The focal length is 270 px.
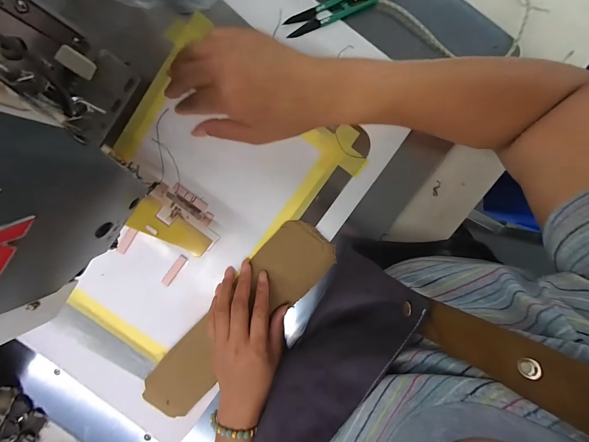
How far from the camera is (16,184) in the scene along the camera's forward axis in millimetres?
120

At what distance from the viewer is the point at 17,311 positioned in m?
0.176

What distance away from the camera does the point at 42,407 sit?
1.204 feet

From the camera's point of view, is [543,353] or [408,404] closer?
[543,353]

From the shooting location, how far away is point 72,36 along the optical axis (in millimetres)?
257

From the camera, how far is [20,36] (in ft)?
0.730

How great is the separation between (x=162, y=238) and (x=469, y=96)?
0.334 meters

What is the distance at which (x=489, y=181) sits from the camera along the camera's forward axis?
32.1 centimetres

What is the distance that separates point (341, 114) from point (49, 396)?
20.05 inches

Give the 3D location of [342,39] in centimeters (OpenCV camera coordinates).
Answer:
(5.4, -20.2, 30.5)

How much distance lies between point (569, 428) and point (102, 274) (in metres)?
0.425

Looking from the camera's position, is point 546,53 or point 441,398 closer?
point 441,398

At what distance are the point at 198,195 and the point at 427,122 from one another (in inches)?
10.15

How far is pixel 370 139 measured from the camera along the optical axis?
315 mm

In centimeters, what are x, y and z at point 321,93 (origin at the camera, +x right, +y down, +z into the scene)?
(2.2, -10.3, 22.2)

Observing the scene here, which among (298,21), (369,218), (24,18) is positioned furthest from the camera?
(369,218)

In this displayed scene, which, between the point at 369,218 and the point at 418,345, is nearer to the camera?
the point at 418,345

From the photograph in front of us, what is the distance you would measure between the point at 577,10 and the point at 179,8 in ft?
1.442

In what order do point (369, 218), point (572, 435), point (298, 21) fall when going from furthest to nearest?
point (369, 218)
point (298, 21)
point (572, 435)

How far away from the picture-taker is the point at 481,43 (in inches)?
11.81

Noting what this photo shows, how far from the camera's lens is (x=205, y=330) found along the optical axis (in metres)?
0.317

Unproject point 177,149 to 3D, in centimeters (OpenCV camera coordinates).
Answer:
(-13.8, -8.4, 32.2)

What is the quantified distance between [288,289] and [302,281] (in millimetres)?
20
